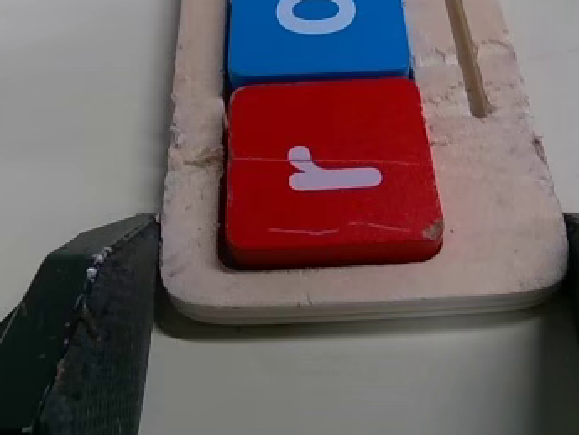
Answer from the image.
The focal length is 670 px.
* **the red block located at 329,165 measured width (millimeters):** 31
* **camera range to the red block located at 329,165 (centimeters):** 10.4
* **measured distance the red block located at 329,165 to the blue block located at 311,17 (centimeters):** 3.4
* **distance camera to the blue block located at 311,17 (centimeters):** 12.2
